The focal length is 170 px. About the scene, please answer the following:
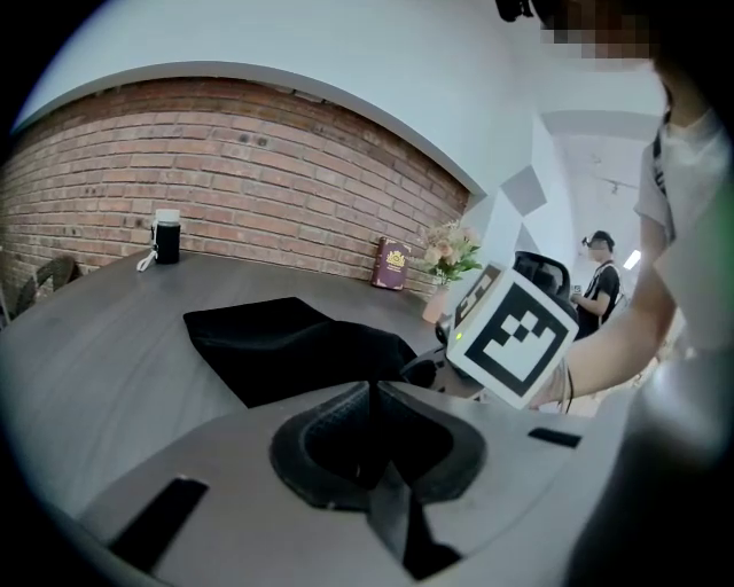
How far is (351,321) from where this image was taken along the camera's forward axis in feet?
1.329

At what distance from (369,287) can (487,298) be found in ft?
2.180

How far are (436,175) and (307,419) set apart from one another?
3.415 feet

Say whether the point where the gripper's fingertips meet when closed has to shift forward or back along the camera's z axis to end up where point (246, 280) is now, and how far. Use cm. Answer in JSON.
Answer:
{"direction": "forward", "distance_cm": 31.5}

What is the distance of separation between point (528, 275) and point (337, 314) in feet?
2.631

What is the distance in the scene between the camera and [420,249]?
0.899 meters

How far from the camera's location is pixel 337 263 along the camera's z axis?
742mm

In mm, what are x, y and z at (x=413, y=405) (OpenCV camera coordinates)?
(22, 56, 76)

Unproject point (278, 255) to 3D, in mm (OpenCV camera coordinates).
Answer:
(-360, -151, 626)

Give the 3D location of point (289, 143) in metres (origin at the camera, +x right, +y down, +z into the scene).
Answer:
(-0.293, -0.550, 0.483)

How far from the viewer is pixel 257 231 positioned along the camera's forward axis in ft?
1.842

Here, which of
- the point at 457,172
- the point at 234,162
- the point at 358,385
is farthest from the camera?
the point at 457,172

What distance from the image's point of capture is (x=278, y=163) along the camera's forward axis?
1.634 feet

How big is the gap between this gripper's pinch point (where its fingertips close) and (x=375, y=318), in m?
0.352

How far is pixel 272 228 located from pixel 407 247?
1.936 ft

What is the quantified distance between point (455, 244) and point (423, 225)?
49.4cm

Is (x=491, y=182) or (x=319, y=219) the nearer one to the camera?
(x=319, y=219)

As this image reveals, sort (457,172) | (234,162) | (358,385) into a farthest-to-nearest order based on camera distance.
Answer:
(457,172) → (234,162) → (358,385)

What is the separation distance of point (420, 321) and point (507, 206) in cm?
90.9

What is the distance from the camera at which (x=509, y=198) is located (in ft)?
2.540

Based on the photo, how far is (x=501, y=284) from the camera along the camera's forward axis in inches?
3.29

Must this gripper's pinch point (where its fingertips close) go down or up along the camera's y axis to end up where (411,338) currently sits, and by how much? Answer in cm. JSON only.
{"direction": "down", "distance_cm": 5.8}

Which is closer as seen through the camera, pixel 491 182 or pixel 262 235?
pixel 262 235

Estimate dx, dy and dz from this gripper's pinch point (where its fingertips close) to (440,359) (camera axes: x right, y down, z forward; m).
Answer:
(0.065, 0.015, 0.054)

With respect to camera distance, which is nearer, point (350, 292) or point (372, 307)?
point (372, 307)

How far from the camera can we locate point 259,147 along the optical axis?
17.52 inches

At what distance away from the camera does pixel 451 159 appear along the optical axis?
61.9 cm
